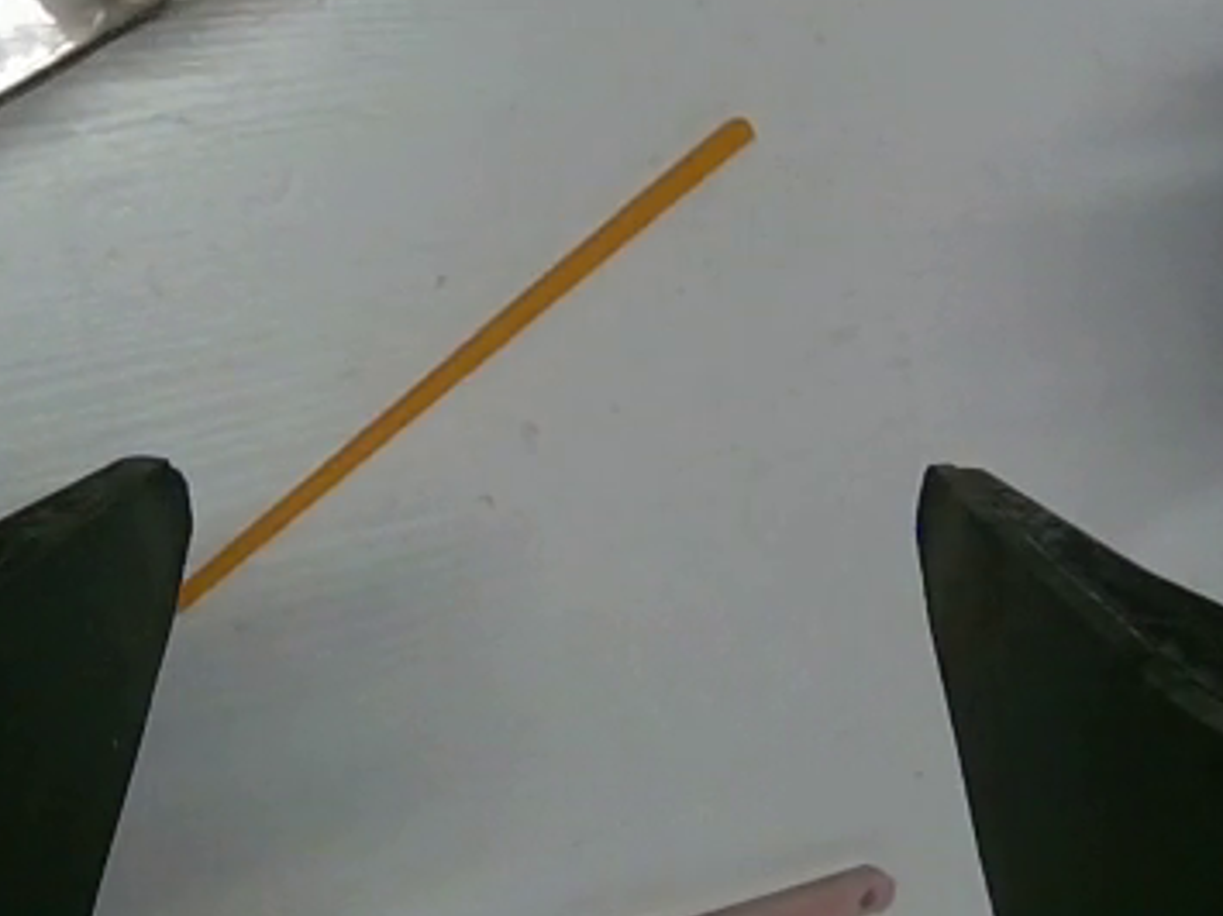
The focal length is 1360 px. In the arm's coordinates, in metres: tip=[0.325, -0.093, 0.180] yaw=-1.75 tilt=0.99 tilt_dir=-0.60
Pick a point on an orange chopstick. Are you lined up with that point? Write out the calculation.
Orange chopstick: pixel (732, 139)
Spot straight below the gripper: (164, 411)
Error right in the picture ≈ 0.146 m
Error up in the picture ≈ 0.067 m
Picture right, in the arm's axes = (cos(yaw), sin(yaw)) = (cos(-1.75), sin(-1.75)) = (-0.178, -0.984)
Picture up, in the arm's axes = (-sin(yaw), cos(yaw)) = (0.984, -0.178)
Move = error right * picture right + error up * picture up = 0.146 * (-0.178, -0.984) + 0.067 * (0.984, -0.178) = (0.040, -0.156) m
Goal = tip + move = (0.325, -0.093) + (0.040, -0.156) = (0.365, -0.249) m
Length of the move = sqrt(0.040^2 + (-0.156)^2) = 0.161 m
Lined up (within 0.02 m)? 0.161 >= 0.02, so no
